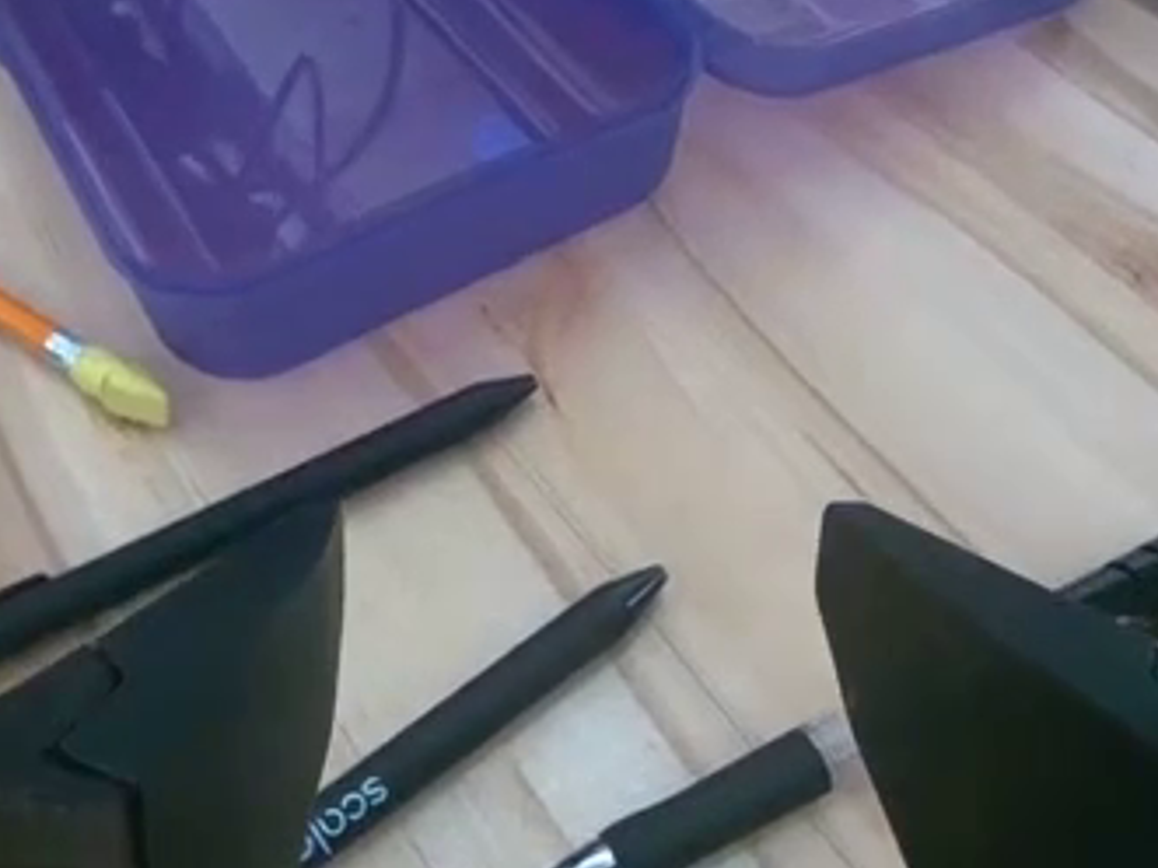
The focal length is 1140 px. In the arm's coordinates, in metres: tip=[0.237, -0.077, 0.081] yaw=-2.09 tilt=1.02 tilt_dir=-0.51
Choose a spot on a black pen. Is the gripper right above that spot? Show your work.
Black pen: pixel (523, 677)
Where the gripper would land: (557, 833)
Offset right in the picture ≈ -0.005 m
Offset up in the picture ≈ 0.025 m
Picture right, in the arm's axes = (cos(yaw), sin(yaw)) = (cos(-2.09), sin(-2.09)) = (-0.496, -0.868)
Picture up, in the arm's axes = (-sin(yaw), cos(yaw)) = (0.868, -0.496)
Move = offset right × picture right + offset up × picture up = -0.005 × (-0.496, -0.868) + 0.025 × (0.868, -0.496) = (0.024, -0.008) m
New position = tip + move = (0.237, -0.077) + (0.024, -0.008) = (0.261, -0.085) m
Distance to move = √(0.024² + (-0.008)²) = 0.025 m
Lined up (within 0.02 m)? 0.025 ≥ 0.02, so no
